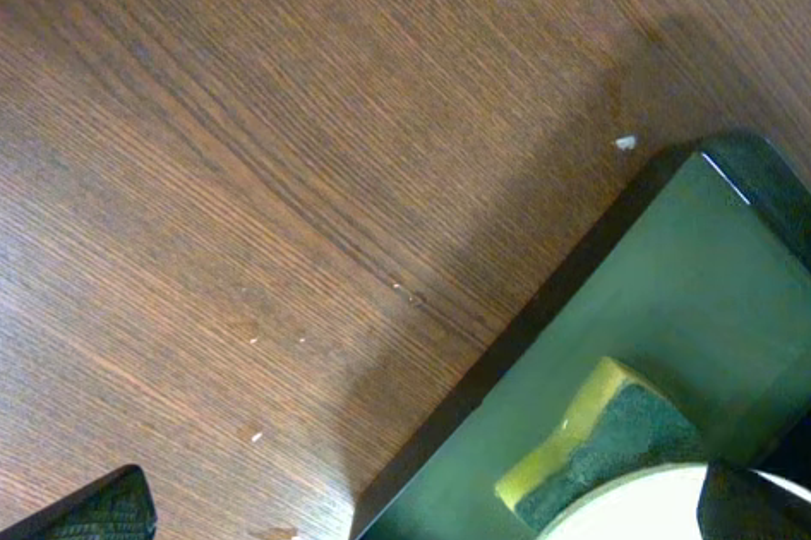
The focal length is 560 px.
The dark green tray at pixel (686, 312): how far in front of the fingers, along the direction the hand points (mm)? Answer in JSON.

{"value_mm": 185}

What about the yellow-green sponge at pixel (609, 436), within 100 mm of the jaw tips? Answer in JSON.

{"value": false}

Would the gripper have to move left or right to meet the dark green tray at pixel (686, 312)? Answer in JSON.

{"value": "right"}

